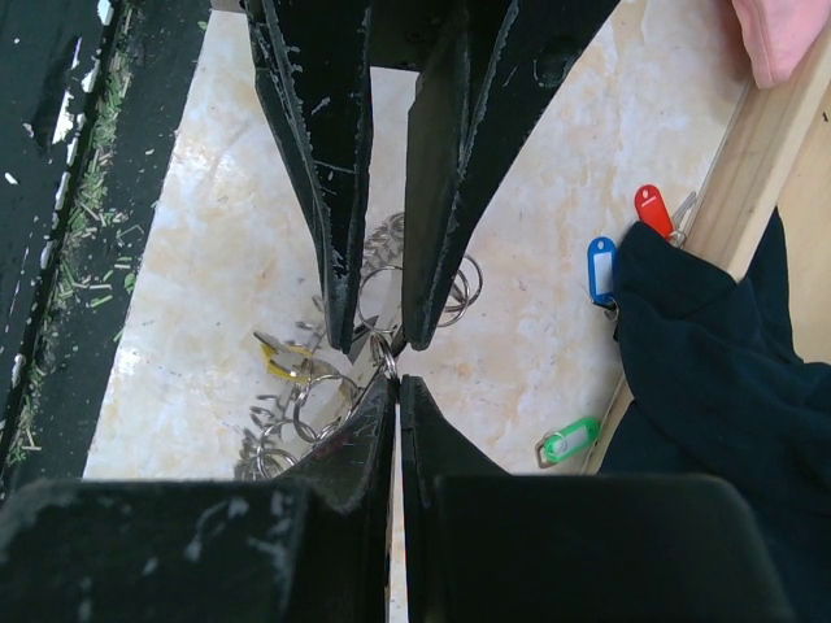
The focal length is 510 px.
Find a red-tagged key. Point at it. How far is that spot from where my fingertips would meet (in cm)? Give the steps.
Where the fingertips would meet: pixel (402, 384), depth ≈ 14.9 cm
Red-tagged key: pixel (651, 207), depth ≈ 37.2 cm
Ahead = object depth - fingertip depth = 37.2 - 14.9 = 22.3 cm
Right of the fingertips ≈ 17.7 cm
Down from the fingertips ≈ -10.0 cm
Straight-line distance = √(ahead² + right² + down²) = √(22.3² + 17.7² + (-10.0)²) = 30.2 cm
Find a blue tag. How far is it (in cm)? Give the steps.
Pixel: (601, 249)
Edge pixels: (601, 236), (601, 305)
Size in pixels = 305 - 236 = 69 px
Real size ≈ 5.0 cm
Distance = focal length · real size / size in pixels = 510 · 5.0 / 69 = 37.0 cm
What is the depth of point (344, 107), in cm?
9.0
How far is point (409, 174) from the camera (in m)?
0.139
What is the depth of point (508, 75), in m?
0.090
